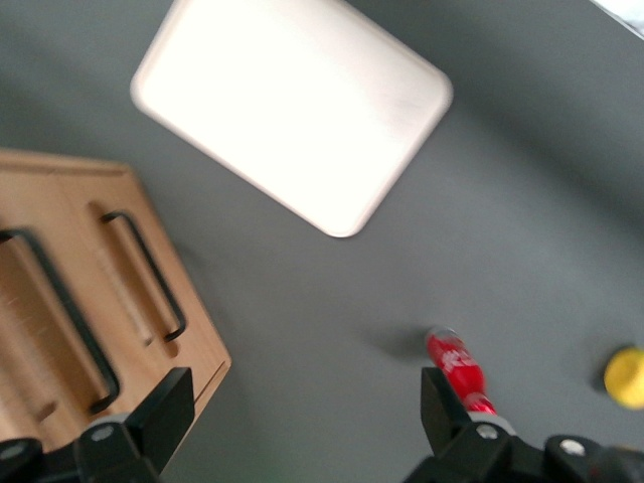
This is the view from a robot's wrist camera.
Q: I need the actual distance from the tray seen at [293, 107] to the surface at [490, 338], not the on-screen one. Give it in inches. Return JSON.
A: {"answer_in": 17.8}
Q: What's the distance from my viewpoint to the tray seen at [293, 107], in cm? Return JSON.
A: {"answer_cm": 54.8}
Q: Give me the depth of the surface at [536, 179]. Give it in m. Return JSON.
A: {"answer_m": 0.548}
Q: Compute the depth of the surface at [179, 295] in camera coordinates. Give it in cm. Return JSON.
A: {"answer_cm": 55.3}
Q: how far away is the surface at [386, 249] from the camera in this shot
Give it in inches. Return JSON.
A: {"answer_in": 22.7}
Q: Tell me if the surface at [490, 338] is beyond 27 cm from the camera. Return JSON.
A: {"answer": true}
